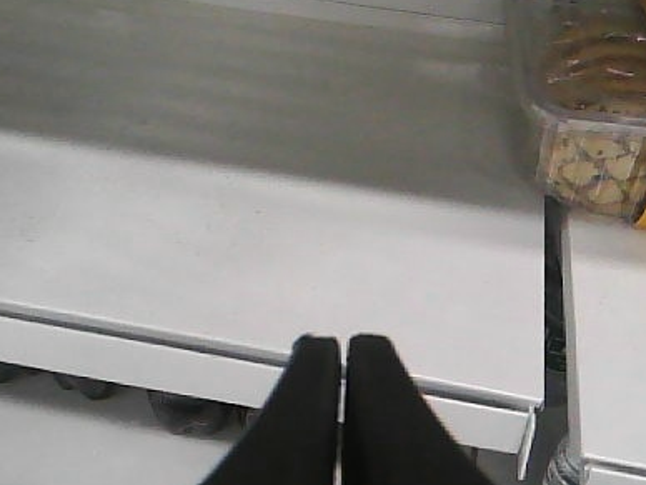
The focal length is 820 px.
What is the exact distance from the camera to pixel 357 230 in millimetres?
498

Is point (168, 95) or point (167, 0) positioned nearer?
point (168, 95)

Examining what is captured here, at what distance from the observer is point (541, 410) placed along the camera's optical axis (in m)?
0.412

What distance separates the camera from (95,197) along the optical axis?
1.692ft

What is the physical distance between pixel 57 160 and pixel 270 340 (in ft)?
0.678

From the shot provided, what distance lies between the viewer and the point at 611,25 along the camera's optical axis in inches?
20.40

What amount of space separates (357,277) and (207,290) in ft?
0.277

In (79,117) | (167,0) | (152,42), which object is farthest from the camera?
(167,0)

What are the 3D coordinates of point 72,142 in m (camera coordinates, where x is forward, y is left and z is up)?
(0.556, 0.167, 0.067)

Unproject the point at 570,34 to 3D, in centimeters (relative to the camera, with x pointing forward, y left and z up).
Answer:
(51.5, -15.8, 13.3)

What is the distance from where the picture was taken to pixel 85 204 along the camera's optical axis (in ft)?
1.678

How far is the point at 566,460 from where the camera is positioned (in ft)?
1.349

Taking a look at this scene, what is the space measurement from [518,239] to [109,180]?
0.259 metres

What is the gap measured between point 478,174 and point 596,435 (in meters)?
0.199

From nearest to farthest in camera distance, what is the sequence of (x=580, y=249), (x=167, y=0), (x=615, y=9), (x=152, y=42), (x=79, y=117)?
(x=580, y=249), (x=615, y=9), (x=79, y=117), (x=152, y=42), (x=167, y=0)

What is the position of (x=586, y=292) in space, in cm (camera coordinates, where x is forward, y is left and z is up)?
(46.4, -14.9, -2.8)

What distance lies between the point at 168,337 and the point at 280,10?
0.352 meters

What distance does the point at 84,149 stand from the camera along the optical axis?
1.809ft

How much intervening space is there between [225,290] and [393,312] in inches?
3.70

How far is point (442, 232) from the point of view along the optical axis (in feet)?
1.633

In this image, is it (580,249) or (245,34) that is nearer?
(580,249)

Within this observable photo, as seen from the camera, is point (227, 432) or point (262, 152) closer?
point (262, 152)

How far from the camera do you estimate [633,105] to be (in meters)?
0.452
